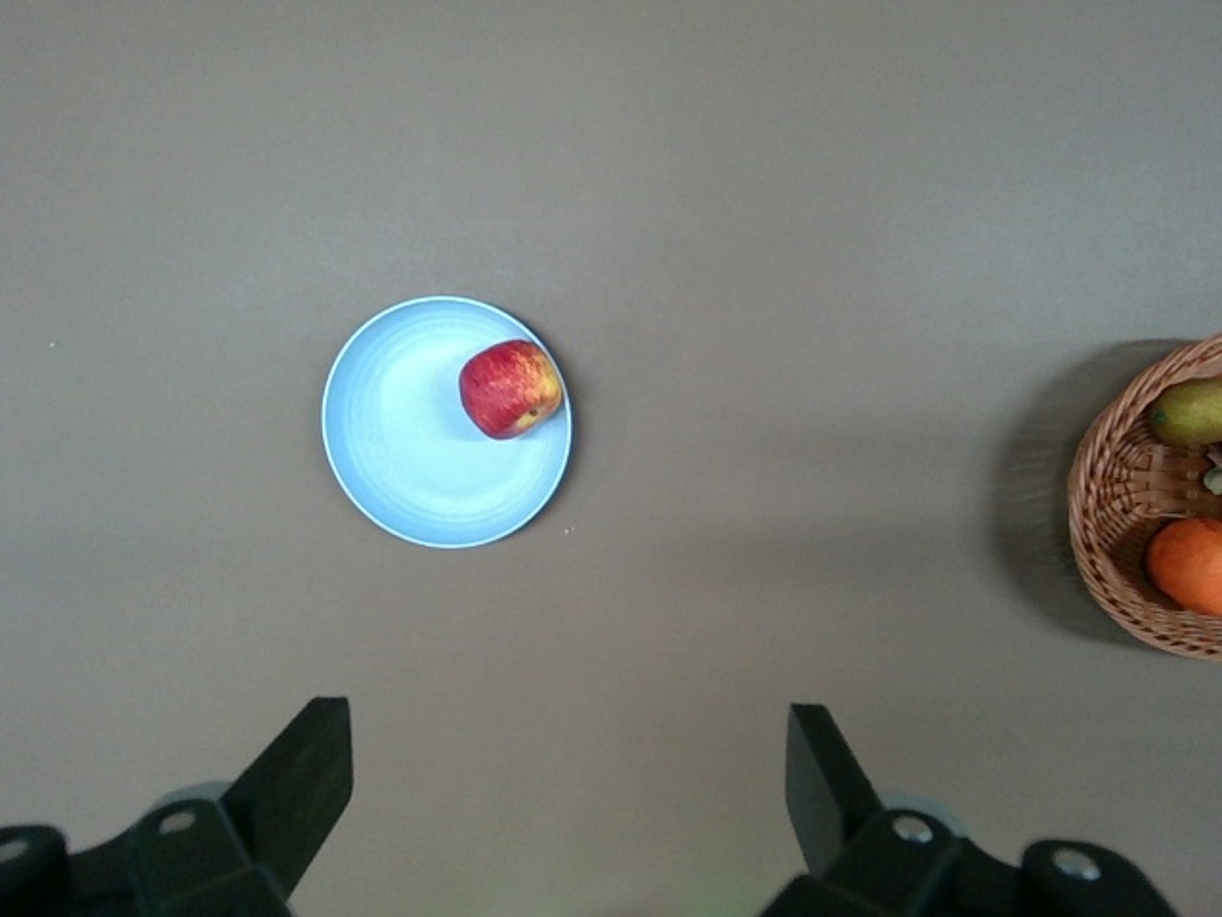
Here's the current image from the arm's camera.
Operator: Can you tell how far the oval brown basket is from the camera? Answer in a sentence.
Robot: The depth of the oval brown basket is 22.0 inches.
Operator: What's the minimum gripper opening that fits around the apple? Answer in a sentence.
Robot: The breadth of the apple is about 2.8 inches.
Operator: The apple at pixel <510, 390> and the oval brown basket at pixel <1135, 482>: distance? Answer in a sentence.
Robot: distance from the apple at pixel <510, 390> to the oval brown basket at pixel <1135, 482> is roughly 18.7 inches
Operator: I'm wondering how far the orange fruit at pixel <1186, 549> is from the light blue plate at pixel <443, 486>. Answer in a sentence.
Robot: The light blue plate at pixel <443, 486> and the orange fruit at pixel <1186, 549> are 21.9 inches apart.
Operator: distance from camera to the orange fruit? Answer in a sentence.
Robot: The camera is separated from the orange fruit by 20.7 inches.
